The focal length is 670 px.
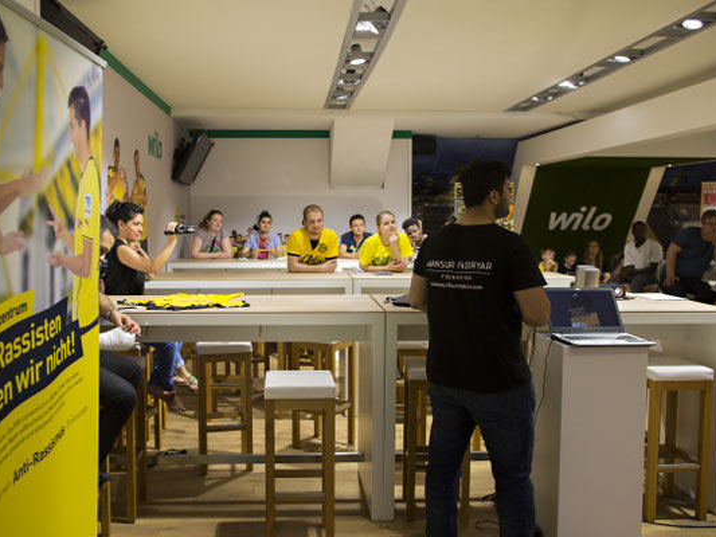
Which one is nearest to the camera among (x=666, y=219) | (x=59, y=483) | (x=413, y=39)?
(x=59, y=483)

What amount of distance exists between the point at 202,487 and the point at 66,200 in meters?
2.18

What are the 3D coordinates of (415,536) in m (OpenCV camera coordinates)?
(0.25, 1.16, 2.93)

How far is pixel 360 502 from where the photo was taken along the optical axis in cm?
327

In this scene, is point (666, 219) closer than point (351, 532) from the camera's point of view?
No

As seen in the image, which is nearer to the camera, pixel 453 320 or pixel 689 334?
pixel 453 320

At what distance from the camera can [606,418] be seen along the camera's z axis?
2711 mm

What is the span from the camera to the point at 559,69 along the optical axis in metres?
6.30

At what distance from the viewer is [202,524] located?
9.89 feet

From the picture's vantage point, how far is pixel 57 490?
1.69 meters

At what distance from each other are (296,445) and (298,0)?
276cm

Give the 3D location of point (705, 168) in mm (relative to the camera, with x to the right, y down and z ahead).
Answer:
(6073, -1749, 11988)

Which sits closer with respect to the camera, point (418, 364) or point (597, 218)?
point (418, 364)

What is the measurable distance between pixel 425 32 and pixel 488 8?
2.29 feet

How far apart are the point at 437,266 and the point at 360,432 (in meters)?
1.49

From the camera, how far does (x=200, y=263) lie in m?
6.98

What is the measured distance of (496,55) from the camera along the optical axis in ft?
18.9

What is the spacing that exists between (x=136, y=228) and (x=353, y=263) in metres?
3.93

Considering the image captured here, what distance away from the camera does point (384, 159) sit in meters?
9.84

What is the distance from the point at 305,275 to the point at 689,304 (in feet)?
9.44

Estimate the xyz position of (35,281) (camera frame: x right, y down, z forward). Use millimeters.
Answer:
(-721, 29, 1482)

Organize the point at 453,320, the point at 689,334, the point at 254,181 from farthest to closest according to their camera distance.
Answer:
the point at 254,181
the point at 689,334
the point at 453,320

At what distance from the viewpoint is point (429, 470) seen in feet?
7.95
